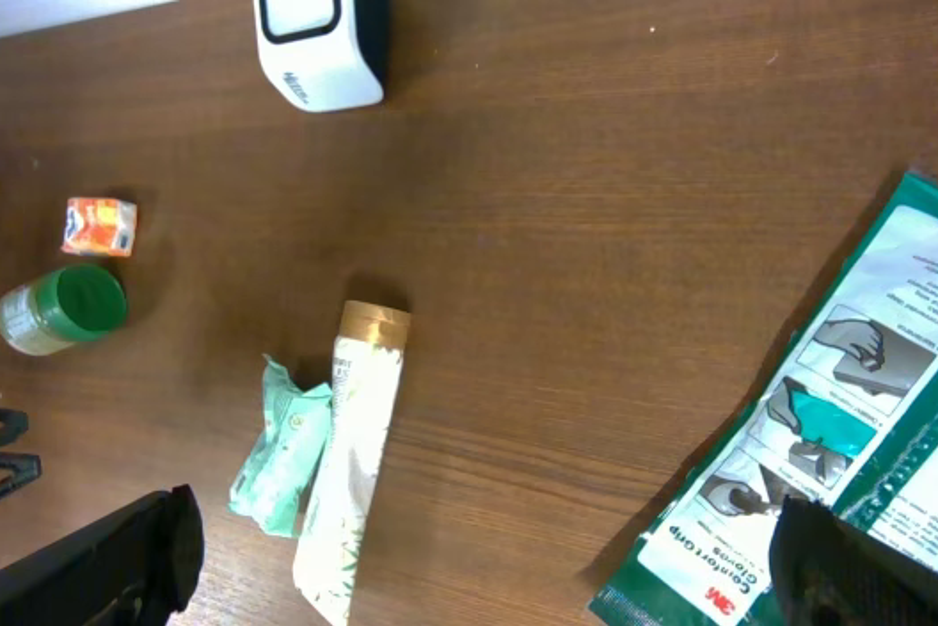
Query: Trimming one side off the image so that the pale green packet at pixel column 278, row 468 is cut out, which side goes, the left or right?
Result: left
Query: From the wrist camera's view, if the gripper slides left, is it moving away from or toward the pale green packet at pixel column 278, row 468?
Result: toward
